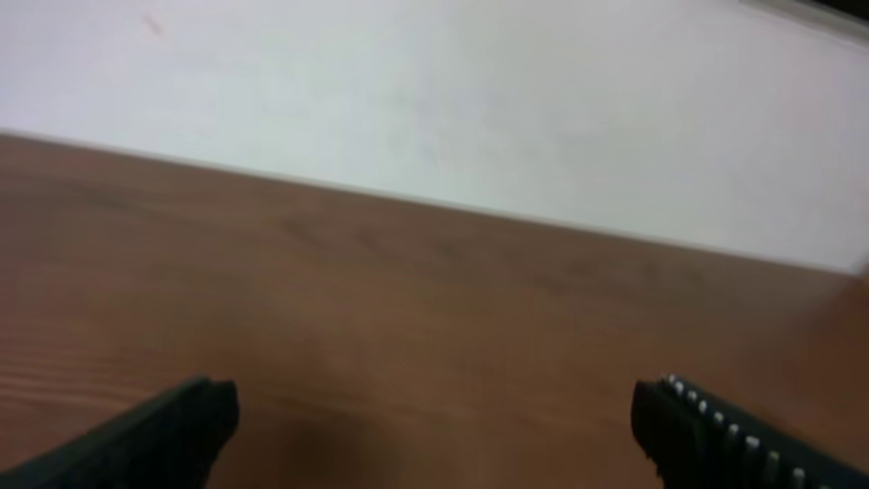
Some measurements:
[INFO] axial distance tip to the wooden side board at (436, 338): 31.3 cm
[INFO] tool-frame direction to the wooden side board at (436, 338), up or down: down
